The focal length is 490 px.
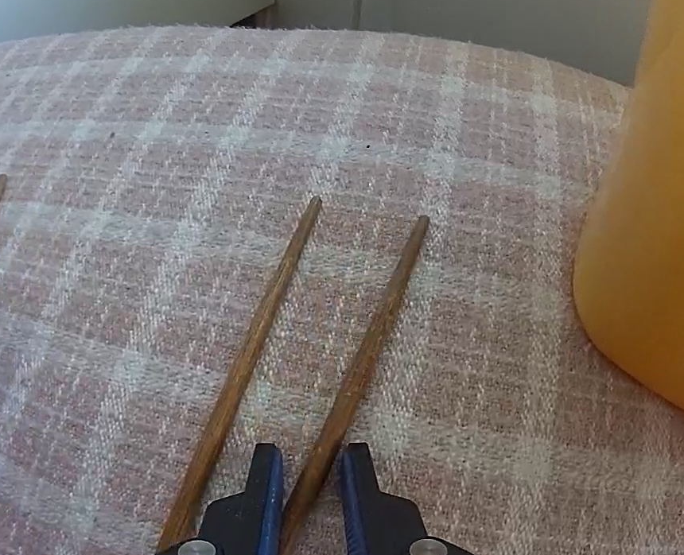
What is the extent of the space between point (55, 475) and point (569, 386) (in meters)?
0.15

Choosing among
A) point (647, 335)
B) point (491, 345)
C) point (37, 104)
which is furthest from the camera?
point (37, 104)

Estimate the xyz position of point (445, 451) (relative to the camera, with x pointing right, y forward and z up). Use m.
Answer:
(0.028, 0.121, -0.045)

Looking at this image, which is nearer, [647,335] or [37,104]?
[647,335]

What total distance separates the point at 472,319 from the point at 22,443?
0.15 metres

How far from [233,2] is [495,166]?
42.2 centimetres

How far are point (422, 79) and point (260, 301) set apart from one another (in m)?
0.12

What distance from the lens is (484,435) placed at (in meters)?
0.12

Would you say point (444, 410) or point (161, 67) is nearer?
point (444, 410)

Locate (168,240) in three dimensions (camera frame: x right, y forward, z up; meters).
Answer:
(-0.059, 0.160, 0.014)

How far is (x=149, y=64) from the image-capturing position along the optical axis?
0.22m

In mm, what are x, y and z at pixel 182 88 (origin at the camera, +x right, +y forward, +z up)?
(-71, 204, 88)

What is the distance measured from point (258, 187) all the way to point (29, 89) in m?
0.17

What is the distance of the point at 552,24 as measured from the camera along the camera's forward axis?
0.901 ft

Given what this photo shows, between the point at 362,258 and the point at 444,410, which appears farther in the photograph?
the point at 362,258

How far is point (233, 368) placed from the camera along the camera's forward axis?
0.13 metres

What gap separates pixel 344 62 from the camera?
206mm

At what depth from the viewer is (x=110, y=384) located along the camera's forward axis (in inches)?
5.30

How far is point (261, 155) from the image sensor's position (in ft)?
0.58

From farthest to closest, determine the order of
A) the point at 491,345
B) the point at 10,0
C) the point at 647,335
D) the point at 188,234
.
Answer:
the point at 10,0 → the point at 188,234 → the point at 491,345 → the point at 647,335

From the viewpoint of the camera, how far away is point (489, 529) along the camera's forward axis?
4.31 inches

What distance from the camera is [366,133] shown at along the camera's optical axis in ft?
0.59

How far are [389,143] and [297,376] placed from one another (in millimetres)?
94
